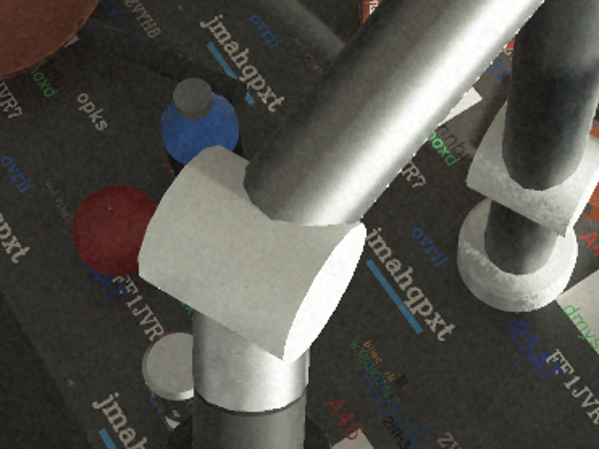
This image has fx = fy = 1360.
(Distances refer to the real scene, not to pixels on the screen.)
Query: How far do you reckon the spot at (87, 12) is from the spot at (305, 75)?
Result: roughly 20.4 centimetres
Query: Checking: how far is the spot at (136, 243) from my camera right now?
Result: Maybe 110.7 centimetres.
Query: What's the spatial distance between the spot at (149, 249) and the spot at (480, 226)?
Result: Estimated: 54.6 centimetres.
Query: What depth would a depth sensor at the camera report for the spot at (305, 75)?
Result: Looks like 123.0 centimetres.
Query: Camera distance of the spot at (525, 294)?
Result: 110.1 centimetres, roughly.
